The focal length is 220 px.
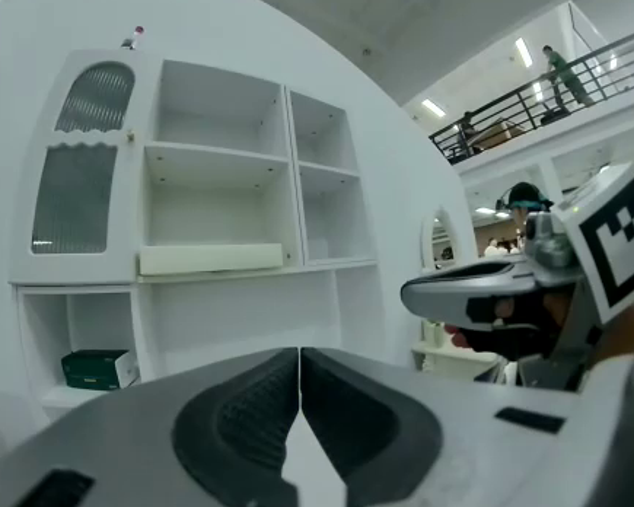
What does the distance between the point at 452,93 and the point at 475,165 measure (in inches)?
93.52

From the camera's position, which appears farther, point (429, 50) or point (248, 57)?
point (429, 50)

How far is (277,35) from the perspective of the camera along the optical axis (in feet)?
3.194

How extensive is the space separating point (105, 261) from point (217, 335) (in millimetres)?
432

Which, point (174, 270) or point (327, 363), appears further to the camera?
point (174, 270)

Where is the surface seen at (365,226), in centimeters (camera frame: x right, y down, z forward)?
(17.2, -9.4, 77.3)

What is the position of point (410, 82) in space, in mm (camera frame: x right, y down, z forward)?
(2213, -3816, 4006)

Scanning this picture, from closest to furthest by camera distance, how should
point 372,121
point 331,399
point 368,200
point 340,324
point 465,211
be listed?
point 331,399
point 368,200
point 340,324
point 372,121
point 465,211

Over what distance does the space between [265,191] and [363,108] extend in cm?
103.5

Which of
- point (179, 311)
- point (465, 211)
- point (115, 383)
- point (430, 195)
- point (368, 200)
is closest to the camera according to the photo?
point (115, 383)

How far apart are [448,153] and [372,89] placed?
373.4 cm

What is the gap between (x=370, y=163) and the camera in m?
1.202

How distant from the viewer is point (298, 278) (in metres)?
0.850

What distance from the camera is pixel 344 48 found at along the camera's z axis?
134.92 inches

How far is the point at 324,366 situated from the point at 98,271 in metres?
0.479

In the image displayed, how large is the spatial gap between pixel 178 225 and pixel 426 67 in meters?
5.761

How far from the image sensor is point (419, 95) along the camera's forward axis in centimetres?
418.2

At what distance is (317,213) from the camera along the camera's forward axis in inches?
36.72

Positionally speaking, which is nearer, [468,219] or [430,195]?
[430,195]

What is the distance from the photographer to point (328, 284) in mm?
926

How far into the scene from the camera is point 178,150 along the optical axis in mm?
444

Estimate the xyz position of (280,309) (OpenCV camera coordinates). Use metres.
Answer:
(-0.132, 0.209, 0.794)

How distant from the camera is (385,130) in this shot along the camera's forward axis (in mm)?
1371
